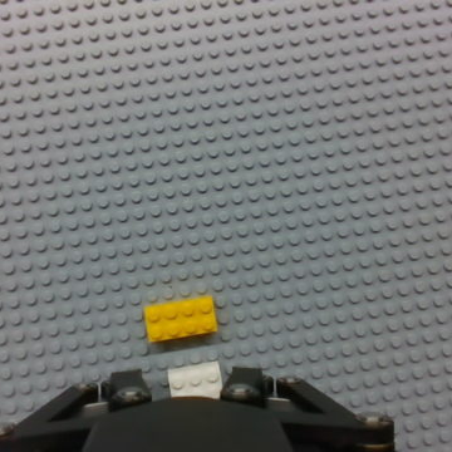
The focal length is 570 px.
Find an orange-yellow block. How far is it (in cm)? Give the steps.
Pixel: (180, 319)
Edge pixels: (147, 324), (214, 313)
Apparent size = sqrt((214 - 147)^2 + (324 - 313)^2) = 68 px
Real size: about 3.1 cm
Distance = focal length * real size / apparent size = 570 * 3.1 / 68 = 26.0 cm
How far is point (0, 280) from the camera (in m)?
0.267
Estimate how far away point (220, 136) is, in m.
0.275
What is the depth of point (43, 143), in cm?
26.9
